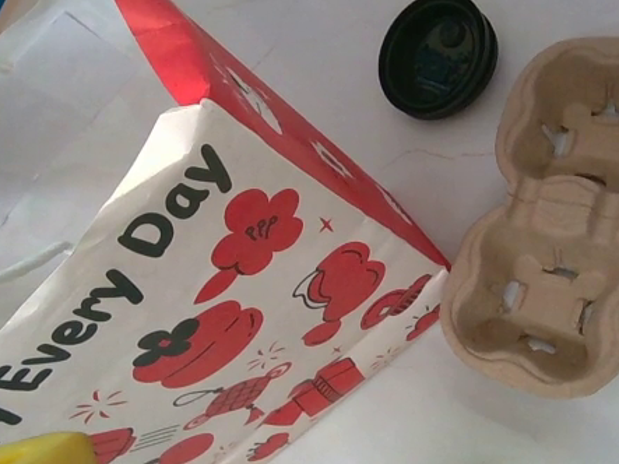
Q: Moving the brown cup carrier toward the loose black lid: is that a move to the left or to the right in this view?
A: left
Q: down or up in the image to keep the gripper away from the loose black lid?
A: down
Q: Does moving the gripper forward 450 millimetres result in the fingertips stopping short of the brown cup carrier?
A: no
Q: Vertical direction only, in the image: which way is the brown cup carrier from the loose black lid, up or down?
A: down
